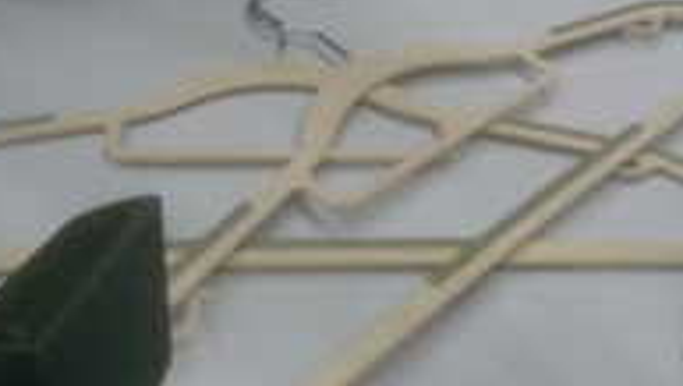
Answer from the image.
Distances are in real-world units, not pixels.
Q1. What's the length of the vector from pixel x=238, y=161 to pixel x=153, y=334?
A1. approx. 0.246 m

Q2. How far apart are pixel x=97, y=111 and pixel x=316, y=224 in real space, point to point?
A2. approx. 0.115 m

Q3. the depth at pixel x=596, y=362?
A3. approx. 0.283 m

Q4. Quick check: how far is pixel x=596, y=362 from pixel x=122, y=90?
A4. approx. 0.239 m

Q5. Need the farther of pixel x=153, y=334 and pixel x=238, y=161 from the camera.
A5. pixel x=238, y=161

Q6. If I'm looking through this camera, how far away is pixel x=97, y=111?
A6. approx. 0.347 m

Q7. Pixel x=122, y=90 is further than pixel x=575, y=309 by how much?
A7. approx. 0.063 m

